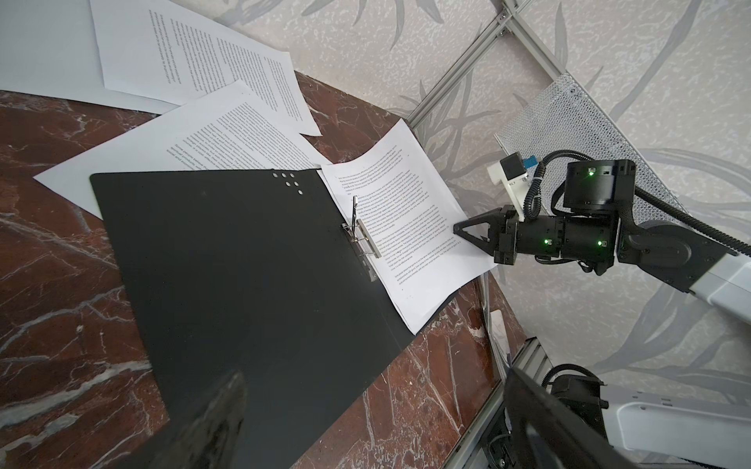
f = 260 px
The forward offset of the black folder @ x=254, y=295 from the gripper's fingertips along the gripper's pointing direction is 7 inches.
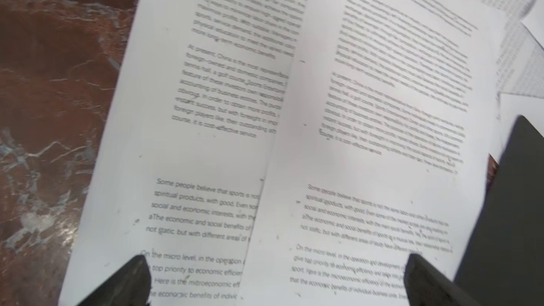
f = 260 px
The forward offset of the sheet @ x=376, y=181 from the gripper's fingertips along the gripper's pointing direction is 4 inches.
